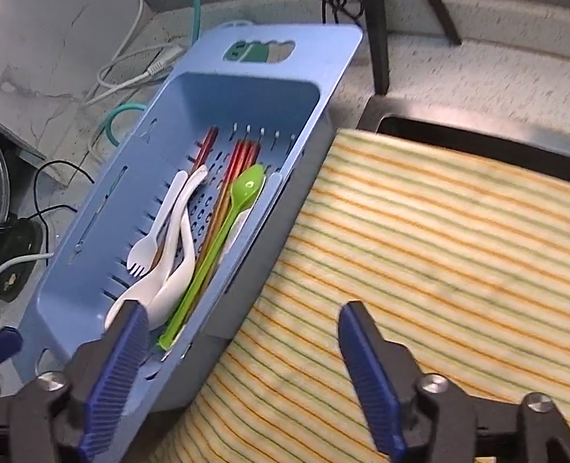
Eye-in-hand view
Operator: 20 cm: is the point at (298, 242) farther than that from the camera? Reply YES or NO.
Robot: YES.
Operator: Range to the striped cloth near (487, 274)? Measure in centimetres. Use a full sentence.
Robot: Measured from the camera, the striped cloth near (487, 274) is 20.1 cm away.
